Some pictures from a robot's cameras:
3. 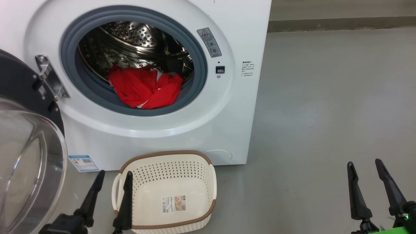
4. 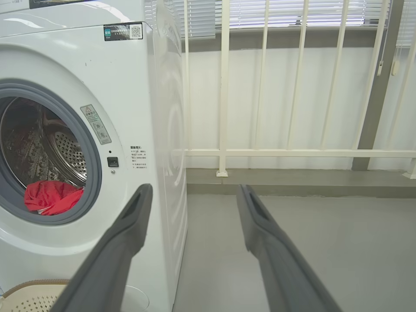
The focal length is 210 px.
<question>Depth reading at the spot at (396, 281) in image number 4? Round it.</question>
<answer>It's about 0.7 m away.</answer>
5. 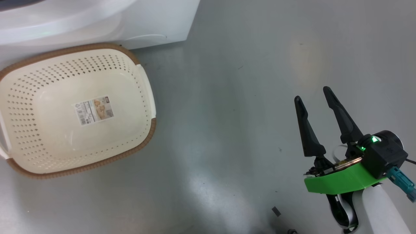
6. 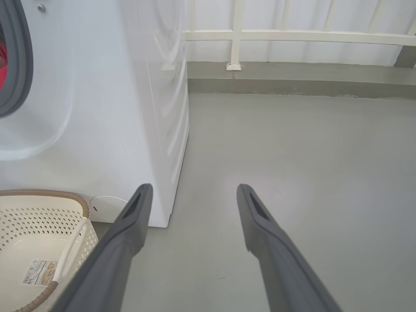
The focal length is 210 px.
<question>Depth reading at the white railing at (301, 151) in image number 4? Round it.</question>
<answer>It's roughly 1.3 m from the lens.</answer>
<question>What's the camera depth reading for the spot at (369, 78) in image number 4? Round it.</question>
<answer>Somewhere near 1.2 m.</answer>
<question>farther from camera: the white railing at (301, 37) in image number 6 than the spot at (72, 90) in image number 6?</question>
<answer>Yep.</answer>
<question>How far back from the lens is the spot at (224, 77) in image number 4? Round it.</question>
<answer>Roughly 1.2 m from the viewpoint.</answer>
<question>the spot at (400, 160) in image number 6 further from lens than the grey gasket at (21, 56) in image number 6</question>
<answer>Yep.</answer>
